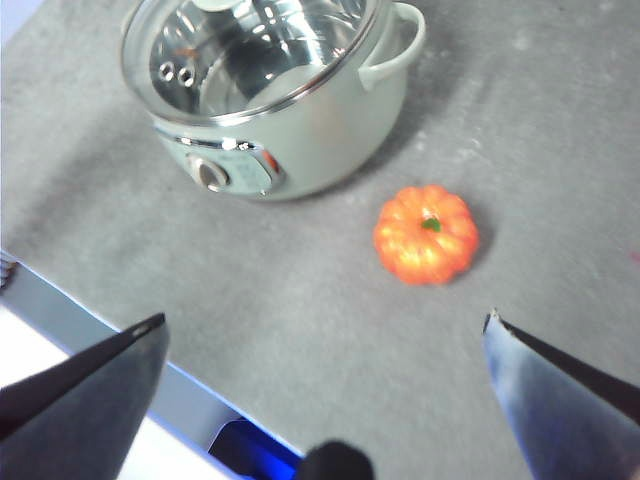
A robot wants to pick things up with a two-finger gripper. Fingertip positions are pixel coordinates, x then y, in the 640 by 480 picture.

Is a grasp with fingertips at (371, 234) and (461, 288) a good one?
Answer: Yes

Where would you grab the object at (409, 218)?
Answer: [[372, 251], [480, 232]]

